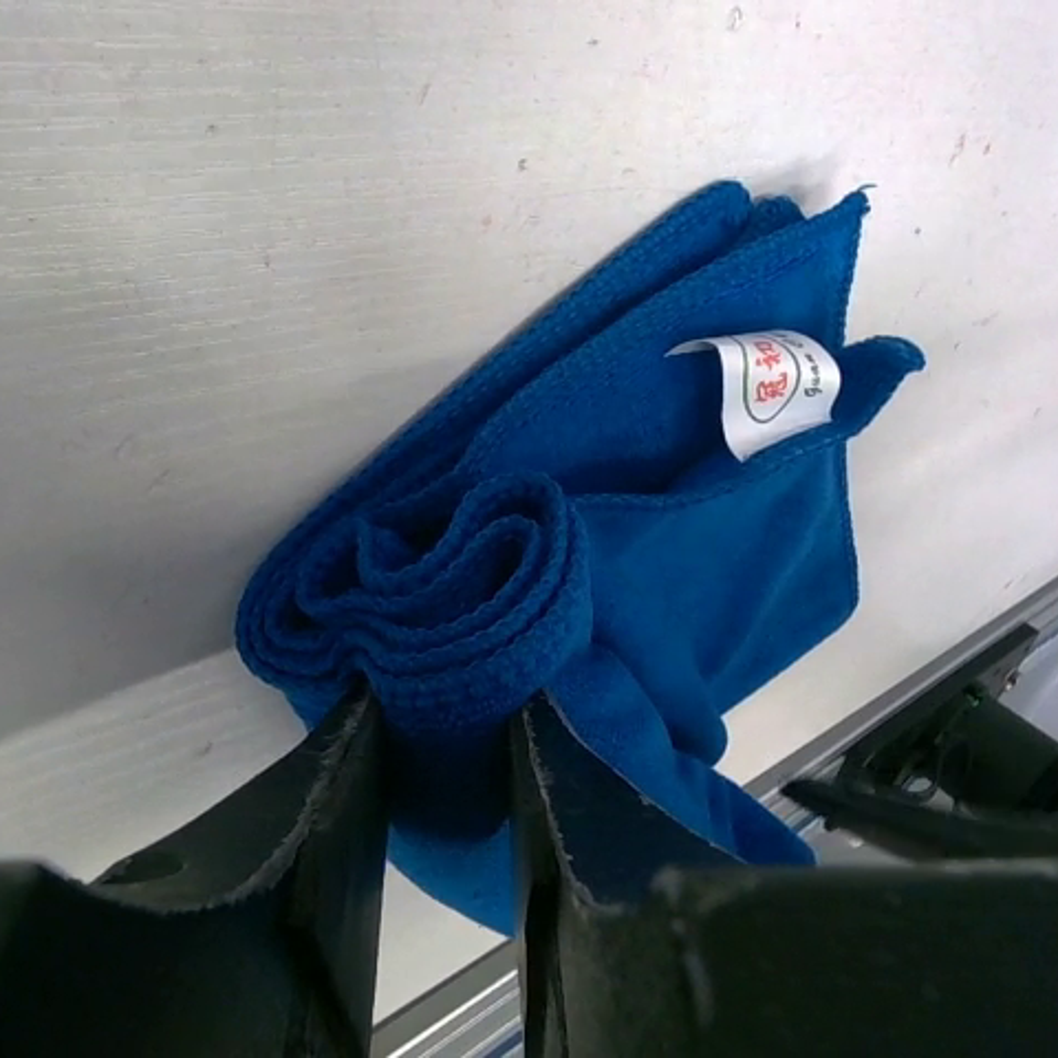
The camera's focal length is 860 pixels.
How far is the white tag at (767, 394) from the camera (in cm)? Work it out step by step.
Real size ≈ 2.2 cm
Opposite edges: (742, 336), (786, 435)
Size in the image = √((786 − 742)² + (435 − 336)²) = 108 px
Depth = focal length × real size / size in the image = 860 × 2.2 / 108 = 17.5 cm
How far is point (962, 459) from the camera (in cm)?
32.4
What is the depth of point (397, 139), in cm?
11.9
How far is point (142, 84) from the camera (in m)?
0.097
